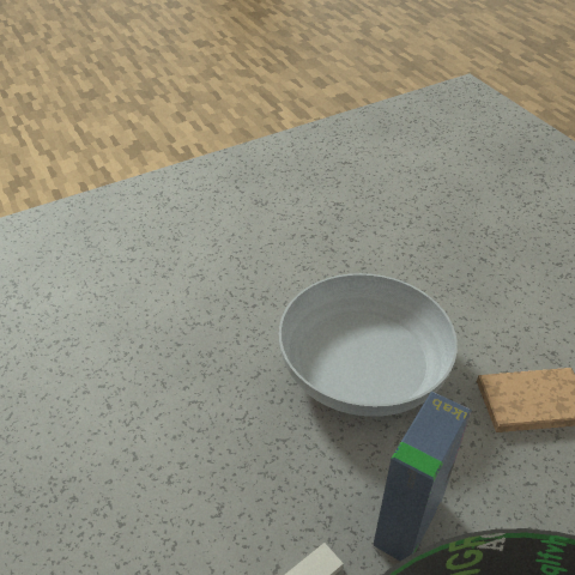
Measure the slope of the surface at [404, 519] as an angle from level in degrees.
About 90 deg.
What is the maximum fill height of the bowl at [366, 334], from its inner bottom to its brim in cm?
About 2.1 cm.
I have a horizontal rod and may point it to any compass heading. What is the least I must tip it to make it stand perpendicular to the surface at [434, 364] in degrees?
About 49 deg.
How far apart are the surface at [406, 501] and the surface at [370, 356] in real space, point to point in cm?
About 12.1 cm.
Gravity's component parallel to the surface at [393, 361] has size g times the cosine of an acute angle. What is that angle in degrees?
About 90 deg.
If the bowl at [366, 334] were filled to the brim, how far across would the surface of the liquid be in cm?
About 9.2 cm.
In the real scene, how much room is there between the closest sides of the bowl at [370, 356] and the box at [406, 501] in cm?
About 2.8 cm.
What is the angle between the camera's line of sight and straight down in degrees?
About 45 deg.
